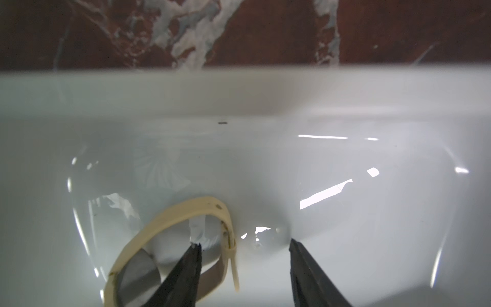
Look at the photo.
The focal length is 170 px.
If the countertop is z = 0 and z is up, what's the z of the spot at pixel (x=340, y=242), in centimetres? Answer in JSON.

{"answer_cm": 0.0}

